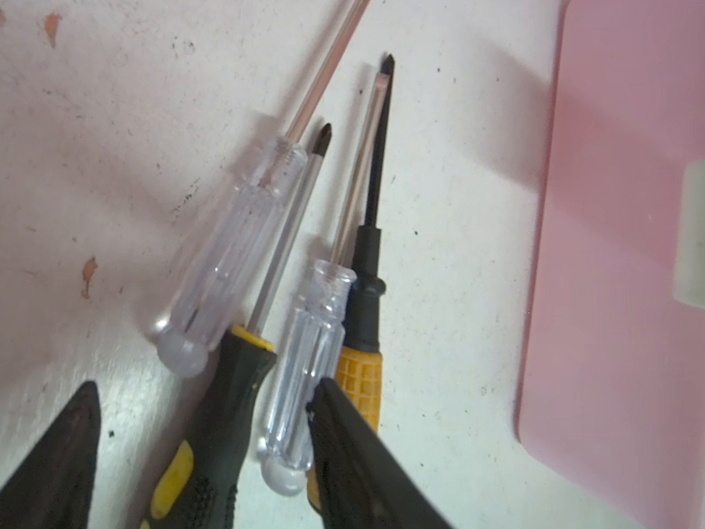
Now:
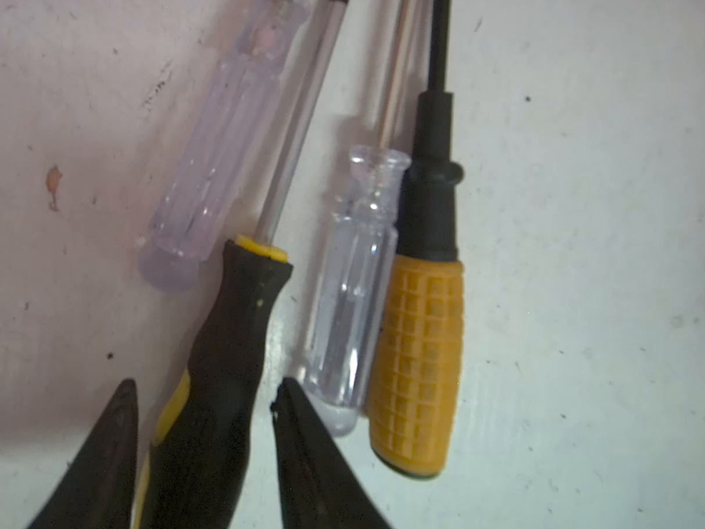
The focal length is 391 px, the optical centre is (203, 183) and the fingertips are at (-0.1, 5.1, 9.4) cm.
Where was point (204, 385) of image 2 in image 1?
[206, 460]
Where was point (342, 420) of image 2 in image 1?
[295, 482]
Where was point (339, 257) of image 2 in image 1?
[303, 346]
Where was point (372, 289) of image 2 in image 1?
[324, 372]
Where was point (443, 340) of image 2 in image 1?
[370, 413]
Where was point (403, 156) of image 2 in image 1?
[352, 273]
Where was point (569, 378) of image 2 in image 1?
[426, 435]
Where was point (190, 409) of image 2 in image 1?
[192, 483]
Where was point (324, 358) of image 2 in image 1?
[283, 429]
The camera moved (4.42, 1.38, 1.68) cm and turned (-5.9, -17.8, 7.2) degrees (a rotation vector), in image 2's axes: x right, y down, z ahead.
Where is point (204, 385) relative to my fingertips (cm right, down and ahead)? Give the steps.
Same point in image 1: (206, 460)
Lens distortion: small
Corrected for the turn = (206, 460) rotated by (5.9, 17.8, -7.2) degrees = (360, 409)
Parallax in x = 360 - 204 = 156 px
Pixels from centre = 360 - 203 = 157 px
Depth = (focal length * move right - pixels from centre * move ahead) / parallax = (391 * 4.42 - 157 * 1.68) / 156 = (1728.22 - 263.76) / 156 = 1464.46 / 156 = 9.4 cm
Right of the camera ≈ 0.0 cm
Down from the camera ≈ 4.5 cm
From the fingertips = (right, down, depth) - fingertips = (0.0, 4.5, 9.4) - (-0.1, 5.1, 9.4) = (0.1, -0.6, 0.0) cm
Between the fingers? yes
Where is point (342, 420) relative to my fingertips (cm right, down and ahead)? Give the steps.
Same point in image 1: (295, 482)
Lens distortion: small
Corrected for the turn = (295, 482) rotated by (5.9, 17.8, -7.2) degrees = (465, 437)
Parallax in x = 465 - 342 = 123 px
Pixels from centre = 465 - 203 = 262 px
Depth = (focal length * move right - pixels from centre * move ahead) / parallax = (391 * 4.42 - 262 * 1.68) / 123 = (1728.22 - 440.16) / 123 = 1288.06 / 123 = 10.5 cm
Right of the camera ≈ 3.7 cm
Down from the camera ≈ 6.0 cm
From the fingertips = (right, down, depth) - fingertips = (3.7, 6.0, 10.5) - (-0.1, 5.1, 9.4) = (3.8, 0.9, 1.1) cm
Between the fingers? maybe
